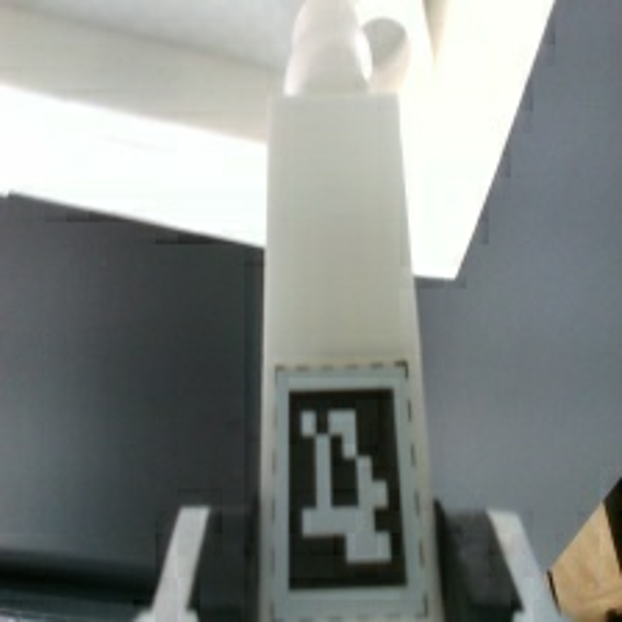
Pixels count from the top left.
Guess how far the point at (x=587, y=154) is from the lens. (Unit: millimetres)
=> 185 mm
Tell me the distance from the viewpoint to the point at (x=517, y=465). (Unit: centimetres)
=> 29 cm
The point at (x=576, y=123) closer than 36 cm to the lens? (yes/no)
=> yes
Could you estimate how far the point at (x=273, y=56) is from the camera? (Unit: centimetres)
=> 16 cm
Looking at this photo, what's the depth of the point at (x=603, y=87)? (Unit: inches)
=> 7 in
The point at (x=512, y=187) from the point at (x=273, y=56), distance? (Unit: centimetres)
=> 11 cm
